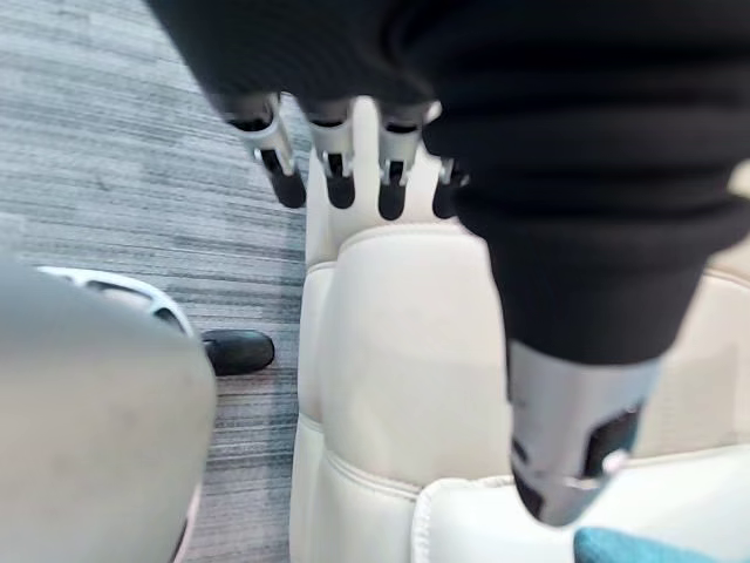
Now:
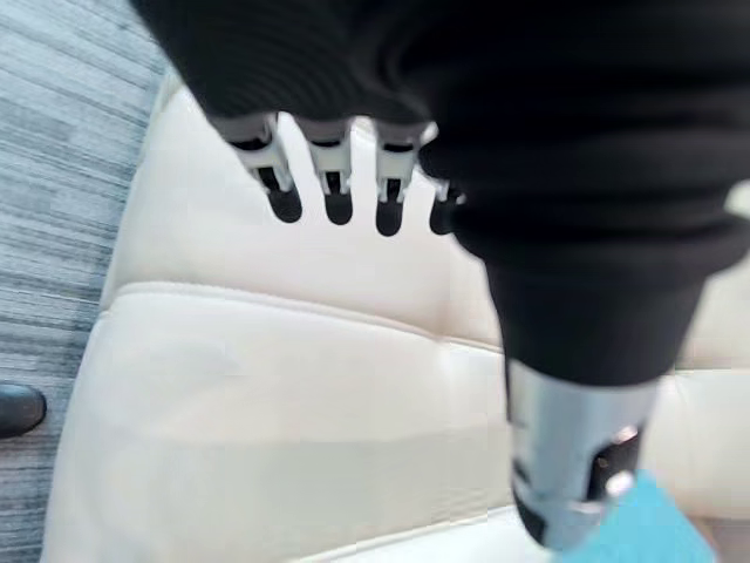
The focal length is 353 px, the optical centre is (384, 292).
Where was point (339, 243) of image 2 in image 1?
hidden
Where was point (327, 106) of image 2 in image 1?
on the gripper
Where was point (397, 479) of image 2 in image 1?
hidden
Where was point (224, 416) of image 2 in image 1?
[484, 335]
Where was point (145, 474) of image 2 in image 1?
[436, 381]
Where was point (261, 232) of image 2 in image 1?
hidden
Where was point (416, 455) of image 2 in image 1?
hidden
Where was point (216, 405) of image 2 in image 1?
[477, 325]
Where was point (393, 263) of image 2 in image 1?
hidden
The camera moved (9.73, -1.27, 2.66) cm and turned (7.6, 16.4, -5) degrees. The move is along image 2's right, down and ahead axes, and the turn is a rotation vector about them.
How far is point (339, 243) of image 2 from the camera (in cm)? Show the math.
In image 1: hidden, so can't triangulate
Depth ≈ 30.9 cm
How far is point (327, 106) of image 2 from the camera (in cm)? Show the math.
In image 1: it moves with the camera, so can't triangulate
Depth ≈ 7.5 cm
